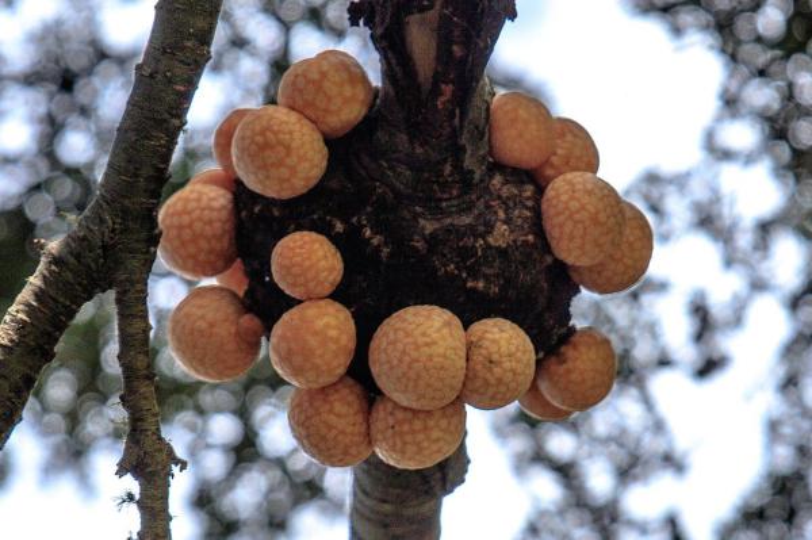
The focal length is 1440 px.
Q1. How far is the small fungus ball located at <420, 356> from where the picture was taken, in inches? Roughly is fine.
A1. The depth is 17 inches.

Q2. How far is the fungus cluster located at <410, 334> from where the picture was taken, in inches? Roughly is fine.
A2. The depth is 17 inches.

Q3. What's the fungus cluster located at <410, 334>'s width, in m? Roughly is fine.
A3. 0.15 metres wide.

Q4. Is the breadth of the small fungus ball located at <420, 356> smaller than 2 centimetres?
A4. No.

